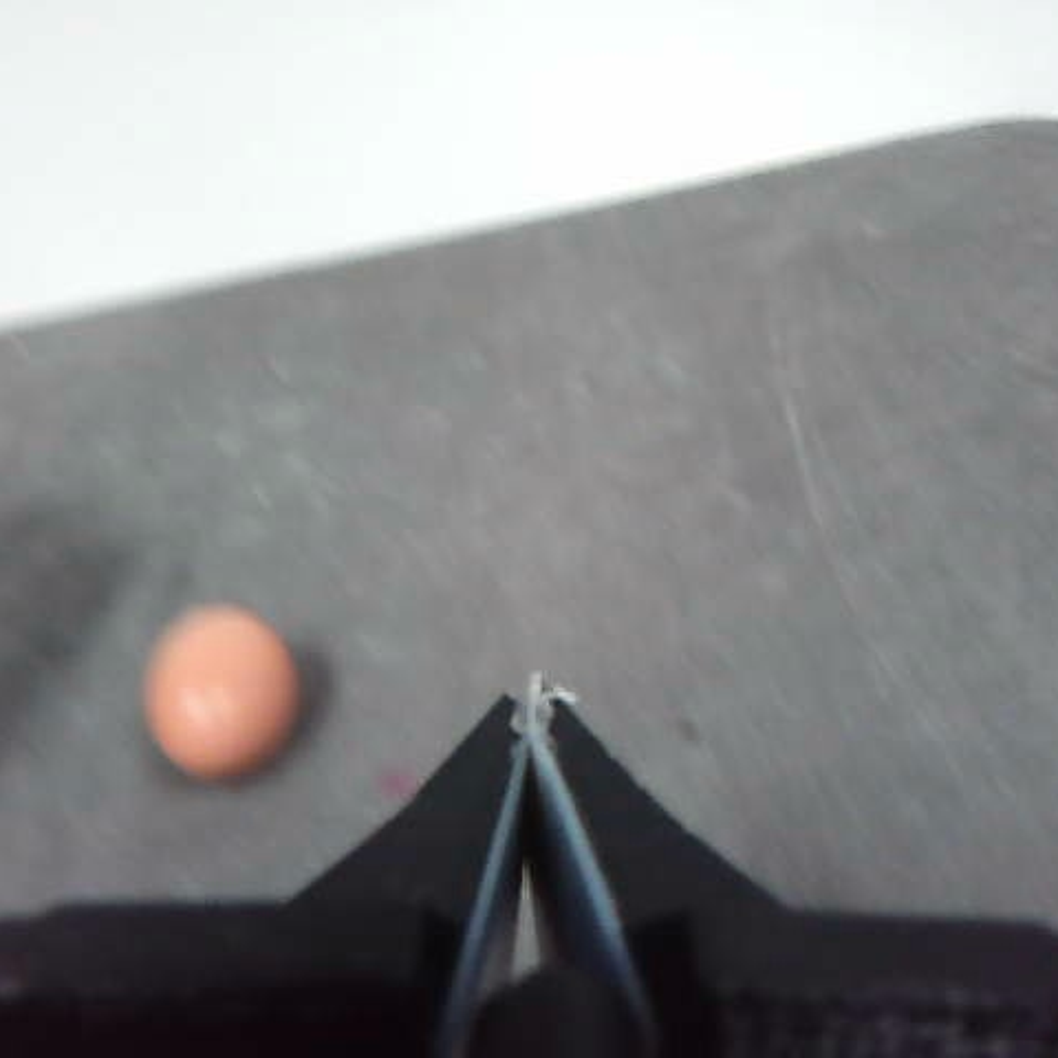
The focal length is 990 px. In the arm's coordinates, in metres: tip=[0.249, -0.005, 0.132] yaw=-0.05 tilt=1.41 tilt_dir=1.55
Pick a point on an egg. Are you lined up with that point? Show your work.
Egg: at (219, 688)
Spot straight below the gripper: below the picture
Offset right in the picture: about -0.110 m
Offset up in the picture: about 0.129 m
Picture right, in the arm's axes = (cos(yaw), sin(yaw)) = (cos(-0.05), sin(-0.05)) = (0.999, -0.050)
Picture up, in the arm's axes = (-sin(yaw), cos(yaw)) = (0.050, 0.999)
Move = offset right * picture right + offset up * picture up = -0.110 * (0.999, -0.050) + 0.129 * (0.050, 0.999) = (-0.103, 0.134) m
Goal = tip + move = (0.249, -0.005) + (-0.103, 0.134) = (0.146, 0.129) m
Distance to move = sqrt((-0.103)^2 + 0.134^2) = 0.169 m
Lined up (within 0.02 m)? 0.169 >= 0.02, so no
